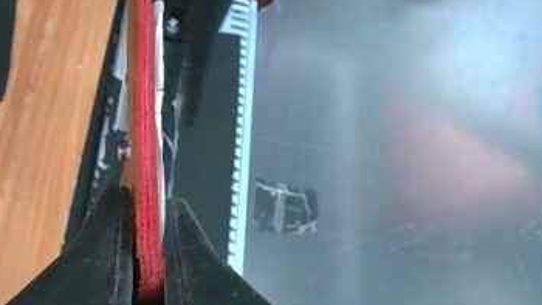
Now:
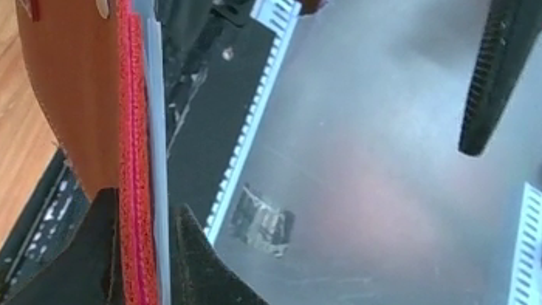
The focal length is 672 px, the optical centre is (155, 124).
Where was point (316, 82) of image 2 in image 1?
[296, 63]
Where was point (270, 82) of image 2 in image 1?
[249, 81]
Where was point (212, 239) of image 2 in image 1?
[240, 237]
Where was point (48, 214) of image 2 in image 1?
hidden
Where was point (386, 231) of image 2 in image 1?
[417, 173]
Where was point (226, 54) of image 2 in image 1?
[199, 72]
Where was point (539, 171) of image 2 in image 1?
out of view
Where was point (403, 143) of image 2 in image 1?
[405, 85]
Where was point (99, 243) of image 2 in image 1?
on the gripper
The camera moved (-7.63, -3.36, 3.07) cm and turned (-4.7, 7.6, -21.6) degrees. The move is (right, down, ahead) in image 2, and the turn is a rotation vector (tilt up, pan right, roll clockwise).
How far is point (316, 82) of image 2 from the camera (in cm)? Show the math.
Match in image 1: (296, 63)
Lens distortion: small
Corrected for the turn = (296, 63) rotated by (4.7, -7.6, 21.6) degrees = (230, 49)
Disparity in x = 230 - 316 = -86 px
Pixels from centre = 230 - 155 = 75 px
Depth = (focal length * move right - pixels from centre * move ahead) / disparity = (672 * (-7.63) - 75 * 3.07) / (-86) = (-5127.36 - 230.25) / (-86) = -5357.61 / (-86) = 62.3 cm
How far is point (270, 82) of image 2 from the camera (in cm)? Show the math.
Match in image 1: (249, 81)
Lens distortion: small
Corrected for the turn = (249, 81) rotated by (4.7, -7.6, 21.6) degrees = (181, 48)
Disparity in x = 181 - 270 = -89 px
Pixels from centre = 181 - 155 = 26 px
Depth = (focal length * move right - pixels from centre * move ahead) / disparity = (672 * (-7.63) - 26 * 3.07) / (-89) = (-5127.36 - 79.82) / (-89) = -5207.18 / (-89) = 58.5 cm
